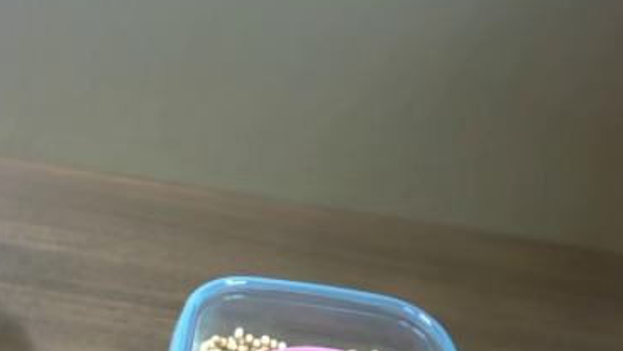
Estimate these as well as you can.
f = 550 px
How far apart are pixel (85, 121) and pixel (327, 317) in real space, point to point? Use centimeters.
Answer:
38.3 cm
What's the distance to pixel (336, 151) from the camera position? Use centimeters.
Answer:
62.6 cm
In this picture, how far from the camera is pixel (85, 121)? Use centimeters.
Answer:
59.0 cm
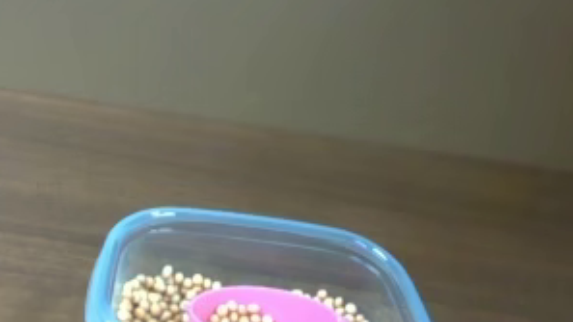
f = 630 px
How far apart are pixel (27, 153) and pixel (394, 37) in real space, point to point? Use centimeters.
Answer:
36.1 cm
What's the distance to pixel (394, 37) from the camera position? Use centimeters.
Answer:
62.3 cm
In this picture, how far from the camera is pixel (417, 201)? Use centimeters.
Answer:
57.9 cm
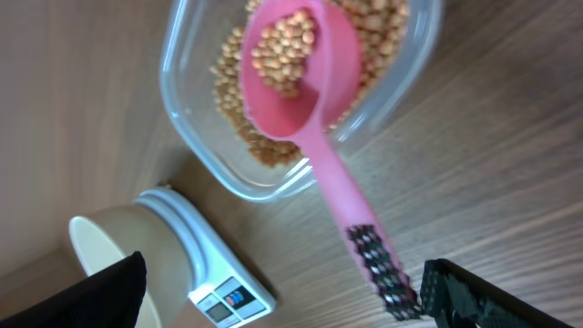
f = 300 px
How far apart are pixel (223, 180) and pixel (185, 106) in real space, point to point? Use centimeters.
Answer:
5.7 cm
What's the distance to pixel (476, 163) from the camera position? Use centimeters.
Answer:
17.2 cm
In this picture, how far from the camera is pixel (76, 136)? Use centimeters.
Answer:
50.4 cm
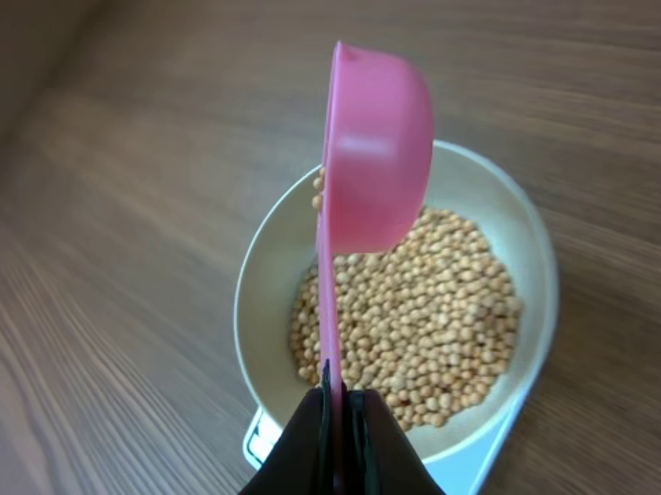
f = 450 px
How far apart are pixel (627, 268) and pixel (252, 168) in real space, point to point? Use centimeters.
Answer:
32.6 cm
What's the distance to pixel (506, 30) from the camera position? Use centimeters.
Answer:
35.9 cm
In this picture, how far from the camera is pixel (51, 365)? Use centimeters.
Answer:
48.6 cm
